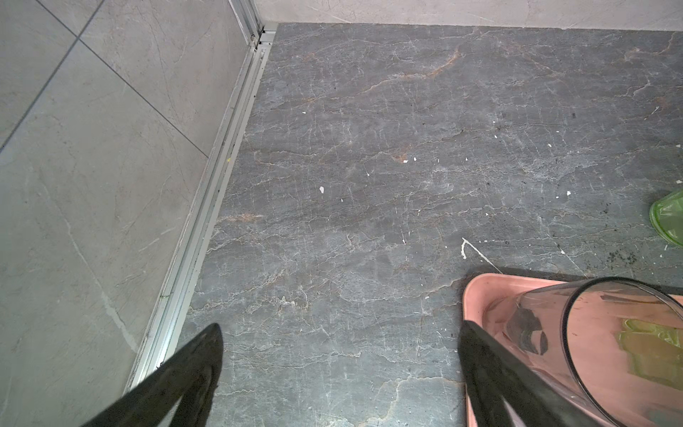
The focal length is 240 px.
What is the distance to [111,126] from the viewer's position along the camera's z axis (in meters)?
0.28

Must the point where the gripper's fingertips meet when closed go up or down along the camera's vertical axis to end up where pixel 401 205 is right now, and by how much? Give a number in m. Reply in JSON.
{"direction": "up", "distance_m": 0.048}

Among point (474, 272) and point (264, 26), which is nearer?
point (474, 272)

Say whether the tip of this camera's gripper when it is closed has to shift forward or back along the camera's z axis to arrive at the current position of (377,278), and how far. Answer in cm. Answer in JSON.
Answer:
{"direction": "forward", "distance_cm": 21.1}

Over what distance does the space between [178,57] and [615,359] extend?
0.59m

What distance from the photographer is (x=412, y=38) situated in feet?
1.42

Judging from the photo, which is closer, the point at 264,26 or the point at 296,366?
the point at 296,366

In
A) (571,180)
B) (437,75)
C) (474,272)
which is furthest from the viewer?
(437,75)

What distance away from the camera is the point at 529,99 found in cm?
37.0

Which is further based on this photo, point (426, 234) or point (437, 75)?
point (437, 75)

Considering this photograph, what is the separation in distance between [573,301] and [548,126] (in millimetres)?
302

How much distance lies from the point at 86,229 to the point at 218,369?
11.58 inches

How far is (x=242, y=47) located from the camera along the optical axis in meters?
0.51

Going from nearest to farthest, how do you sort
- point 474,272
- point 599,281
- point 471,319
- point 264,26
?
point 599,281
point 471,319
point 474,272
point 264,26

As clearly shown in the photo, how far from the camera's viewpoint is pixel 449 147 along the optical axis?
35.6 cm

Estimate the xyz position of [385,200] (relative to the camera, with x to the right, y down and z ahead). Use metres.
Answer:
(0.062, -0.003, 0.338)

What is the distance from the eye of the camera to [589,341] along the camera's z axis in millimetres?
210

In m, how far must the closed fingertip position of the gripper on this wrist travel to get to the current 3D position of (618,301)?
0.22

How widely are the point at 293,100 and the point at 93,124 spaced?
256 millimetres

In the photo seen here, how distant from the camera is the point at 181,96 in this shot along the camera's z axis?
0.37m

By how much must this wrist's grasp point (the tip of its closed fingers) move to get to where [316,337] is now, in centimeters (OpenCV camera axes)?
(-2.9, 10.1, 19.6)

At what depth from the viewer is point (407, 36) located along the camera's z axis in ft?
1.43

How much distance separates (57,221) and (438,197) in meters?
0.43

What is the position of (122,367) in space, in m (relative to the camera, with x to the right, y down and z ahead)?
(-0.299, 0.209, 0.326)

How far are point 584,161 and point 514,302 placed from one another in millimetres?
242

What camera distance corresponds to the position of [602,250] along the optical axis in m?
0.29

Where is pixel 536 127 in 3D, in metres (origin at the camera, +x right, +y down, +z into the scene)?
(0.289, -0.105, 0.354)
